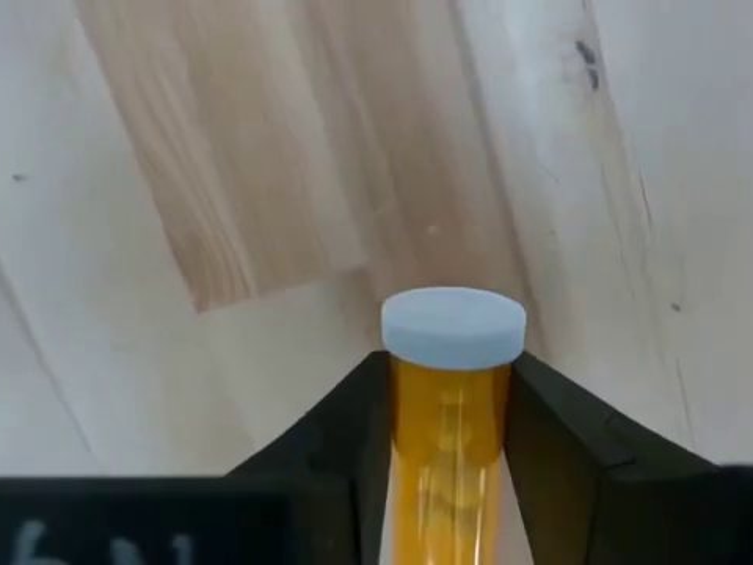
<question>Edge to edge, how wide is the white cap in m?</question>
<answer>About 0.026m</answer>
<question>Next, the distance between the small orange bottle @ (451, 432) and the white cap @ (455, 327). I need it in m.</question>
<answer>About 0.019m</answer>
